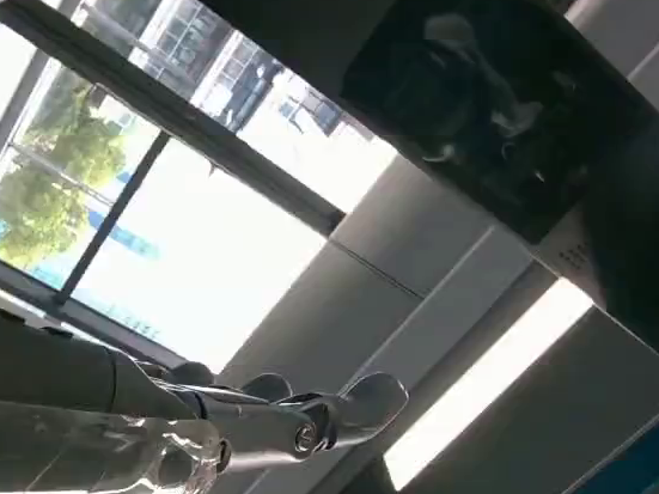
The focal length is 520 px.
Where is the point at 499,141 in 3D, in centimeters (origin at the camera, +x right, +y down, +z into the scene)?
(12.6, -7.9, 40.6)

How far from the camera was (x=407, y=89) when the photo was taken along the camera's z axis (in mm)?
377

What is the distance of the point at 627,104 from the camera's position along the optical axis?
0.412 meters

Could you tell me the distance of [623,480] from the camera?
4.726ft

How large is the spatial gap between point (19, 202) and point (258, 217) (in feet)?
3.764

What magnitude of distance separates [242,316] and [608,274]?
2.361 m

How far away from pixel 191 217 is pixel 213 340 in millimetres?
685

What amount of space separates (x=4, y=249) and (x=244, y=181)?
1.222m

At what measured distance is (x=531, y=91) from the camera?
393 millimetres

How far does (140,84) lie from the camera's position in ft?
7.319

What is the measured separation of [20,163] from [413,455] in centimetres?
209.9

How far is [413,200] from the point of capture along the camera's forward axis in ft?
7.648

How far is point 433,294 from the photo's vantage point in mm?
2347

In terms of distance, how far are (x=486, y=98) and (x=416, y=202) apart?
1961 millimetres

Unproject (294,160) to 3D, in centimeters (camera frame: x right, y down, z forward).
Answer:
(-18.1, -43.2, 260.3)

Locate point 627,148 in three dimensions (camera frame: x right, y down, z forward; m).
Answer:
(0.229, -0.076, 0.427)

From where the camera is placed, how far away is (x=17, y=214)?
2.323 metres

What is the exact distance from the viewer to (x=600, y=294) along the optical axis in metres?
0.485
